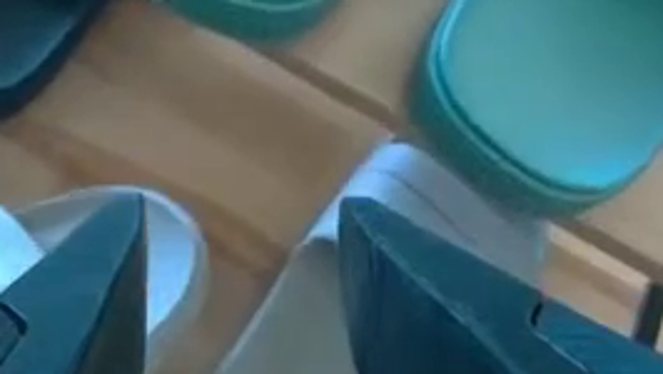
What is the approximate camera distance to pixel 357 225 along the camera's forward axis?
9.9 centimetres

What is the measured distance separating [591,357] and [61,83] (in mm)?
377

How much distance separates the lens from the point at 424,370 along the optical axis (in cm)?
8.4

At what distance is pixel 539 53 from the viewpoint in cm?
28.0

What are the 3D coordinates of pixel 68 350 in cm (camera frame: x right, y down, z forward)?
(-2.1, 1.3, 6.6)

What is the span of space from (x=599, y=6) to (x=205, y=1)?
13.5 cm

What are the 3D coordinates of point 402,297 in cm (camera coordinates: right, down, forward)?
(0.7, 1.1, 8.7)

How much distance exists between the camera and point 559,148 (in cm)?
27.0

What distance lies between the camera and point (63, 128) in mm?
398

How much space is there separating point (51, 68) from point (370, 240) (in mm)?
334

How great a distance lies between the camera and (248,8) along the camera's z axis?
0.840 feet

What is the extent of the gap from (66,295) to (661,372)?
5.0 cm

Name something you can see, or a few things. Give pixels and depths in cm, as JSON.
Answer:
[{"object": "black slide", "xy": [3, 21], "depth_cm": 38.4}]

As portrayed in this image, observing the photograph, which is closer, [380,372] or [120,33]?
[380,372]

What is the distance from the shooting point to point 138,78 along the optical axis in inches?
16.43

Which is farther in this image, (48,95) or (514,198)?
(48,95)

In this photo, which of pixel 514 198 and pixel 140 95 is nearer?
pixel 514 198

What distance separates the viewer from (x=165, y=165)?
0.405m
